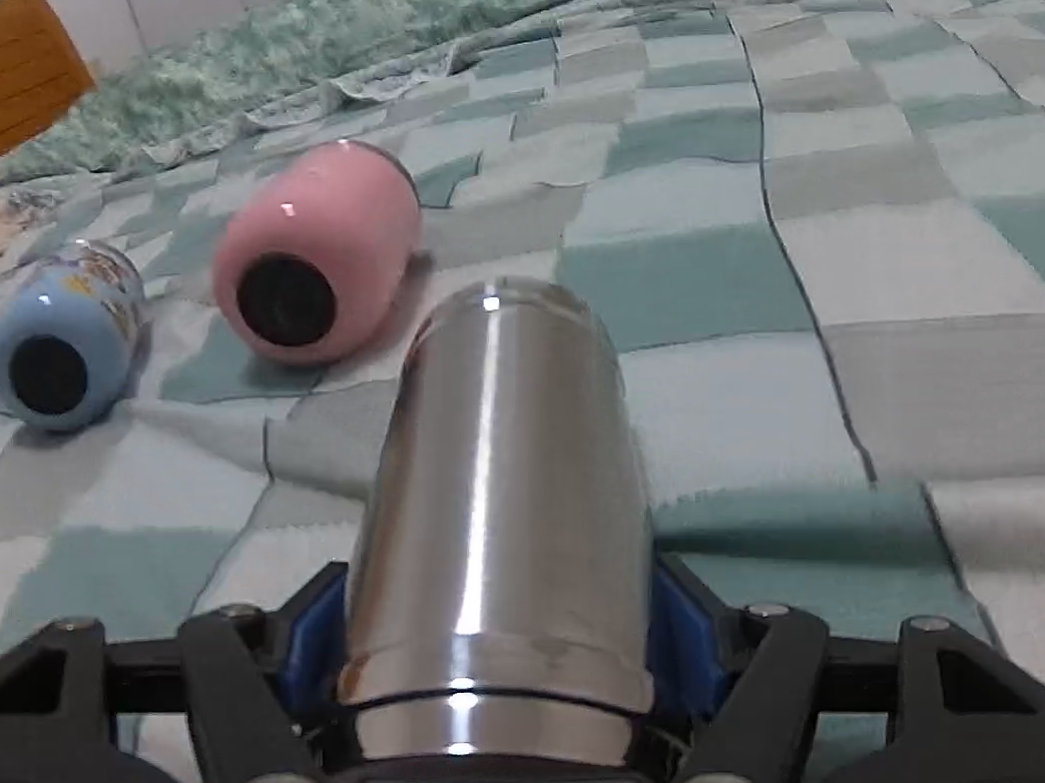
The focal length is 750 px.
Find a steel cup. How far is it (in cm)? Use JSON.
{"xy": [502, 489], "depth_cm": 12.1}
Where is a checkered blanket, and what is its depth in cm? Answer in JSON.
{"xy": [953, 318], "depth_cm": 22.9}
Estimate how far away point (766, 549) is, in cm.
16.8
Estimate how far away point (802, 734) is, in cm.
6.5
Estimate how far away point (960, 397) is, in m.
0.194
